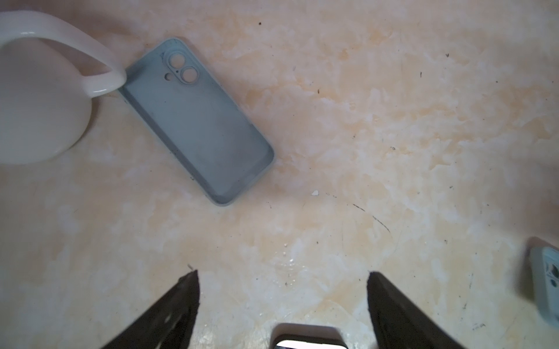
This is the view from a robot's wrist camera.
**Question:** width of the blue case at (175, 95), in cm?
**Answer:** About 7.4 cm.

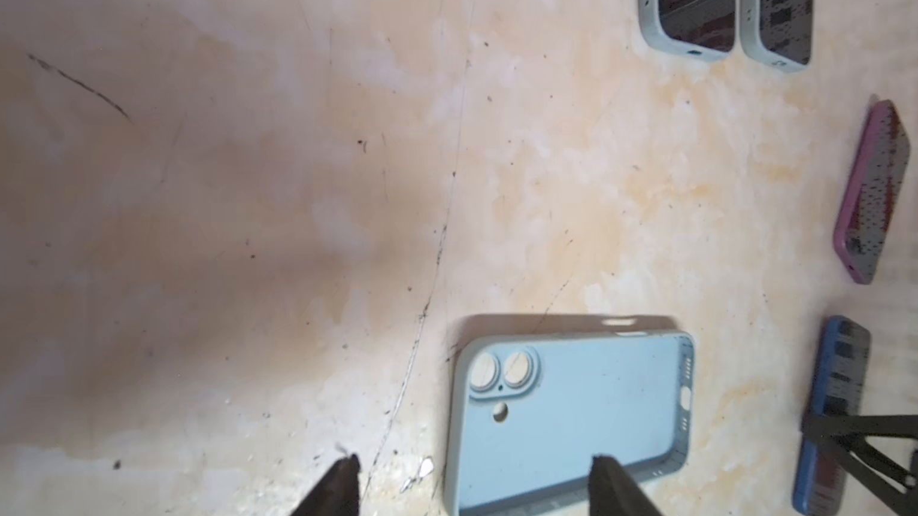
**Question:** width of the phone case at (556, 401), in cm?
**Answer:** About 7.7 cm.

